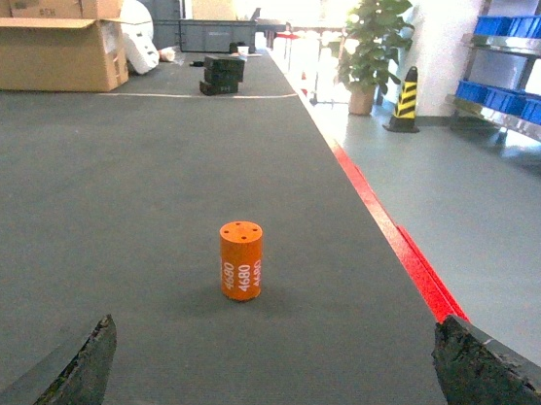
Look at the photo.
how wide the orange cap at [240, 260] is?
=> ~4.4 cm.
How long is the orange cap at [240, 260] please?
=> ~8.9 cm.
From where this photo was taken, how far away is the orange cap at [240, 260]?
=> ~40.7 cm.
